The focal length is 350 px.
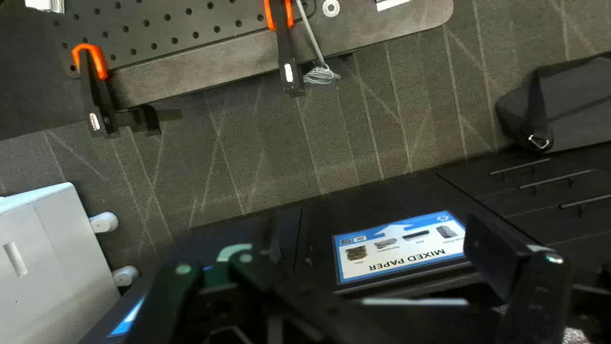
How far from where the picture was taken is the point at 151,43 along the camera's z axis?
1.350 ft

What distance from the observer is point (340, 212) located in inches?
40.45

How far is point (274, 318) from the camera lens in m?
0.095

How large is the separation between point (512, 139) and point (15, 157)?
1.787m

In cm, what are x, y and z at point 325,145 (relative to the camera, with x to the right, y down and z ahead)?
(6.5, -10.3, 123.9)

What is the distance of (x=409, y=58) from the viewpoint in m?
1.161

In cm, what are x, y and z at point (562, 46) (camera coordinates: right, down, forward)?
(82.3, -41.3, 113.2)

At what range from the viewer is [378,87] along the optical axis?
1.185 m

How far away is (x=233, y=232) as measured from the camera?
3.694 feet

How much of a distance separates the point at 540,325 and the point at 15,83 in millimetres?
585

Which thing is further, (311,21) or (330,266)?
(330,266)

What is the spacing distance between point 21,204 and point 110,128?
914mm

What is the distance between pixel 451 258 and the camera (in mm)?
630

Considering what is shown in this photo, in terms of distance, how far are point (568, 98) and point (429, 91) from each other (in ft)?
1.282

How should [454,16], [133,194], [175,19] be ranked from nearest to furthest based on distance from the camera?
1. [175,19]
2. [454,16]
3. [133,194]

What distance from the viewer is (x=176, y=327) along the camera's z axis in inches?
3.31

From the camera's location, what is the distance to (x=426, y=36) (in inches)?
45.05

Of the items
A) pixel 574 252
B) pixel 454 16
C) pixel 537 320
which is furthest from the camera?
pixel 454 16

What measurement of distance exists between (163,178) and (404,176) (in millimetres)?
871

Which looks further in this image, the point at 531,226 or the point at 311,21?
the point at 531,226

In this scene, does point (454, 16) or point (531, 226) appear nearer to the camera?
point (531, 226)

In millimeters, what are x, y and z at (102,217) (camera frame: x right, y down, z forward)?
(-767, 163, 1314)
